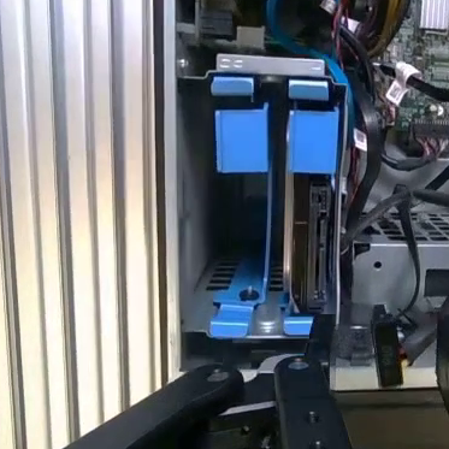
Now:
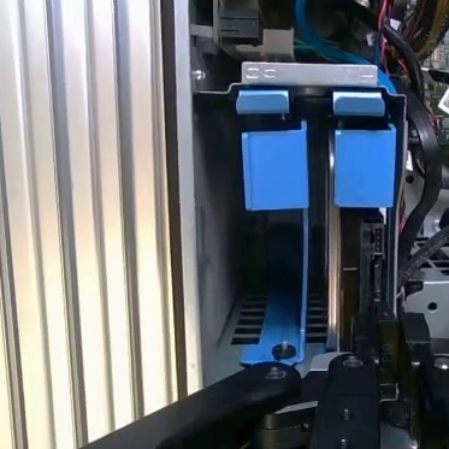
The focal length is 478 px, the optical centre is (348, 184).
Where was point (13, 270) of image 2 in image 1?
[14, 231]
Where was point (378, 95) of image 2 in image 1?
[324, 84]
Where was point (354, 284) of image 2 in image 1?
[304, 235]
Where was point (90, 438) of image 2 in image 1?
[80, 384]
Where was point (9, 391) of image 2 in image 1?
[7, 340]
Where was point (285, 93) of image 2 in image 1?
[251, 80]
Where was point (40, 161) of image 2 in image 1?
[40, 135]
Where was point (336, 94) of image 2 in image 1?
[291, 82]
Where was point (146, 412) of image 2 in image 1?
[130, 362]
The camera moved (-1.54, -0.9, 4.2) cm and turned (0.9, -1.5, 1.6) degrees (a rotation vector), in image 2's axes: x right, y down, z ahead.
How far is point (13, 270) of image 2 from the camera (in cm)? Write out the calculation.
Match in image 1: (14, 231)
Lens distortion: too large to triangulate
Depth ≈ 30.1 cm
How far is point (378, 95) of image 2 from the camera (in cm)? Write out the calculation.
Match in image 1: (324, 84)
Lens distortion: small
Corrected for the turn = (324, 84) rotated by (-0.9, 1.5, -1.6) degrees = (334, 92)
Shift in x = 334 - 378 = -44 px
Pixels from centre = 334 - 348 = -14 px
Depth = (focal length × move right - pixels from centre × move ahead) / shift = (478 × (-1.54) - (-14) × 4.2) / (-44) = (-736.12 - (-58.8)) / (-44) = -677.32 / (-44) = 15.4 cm
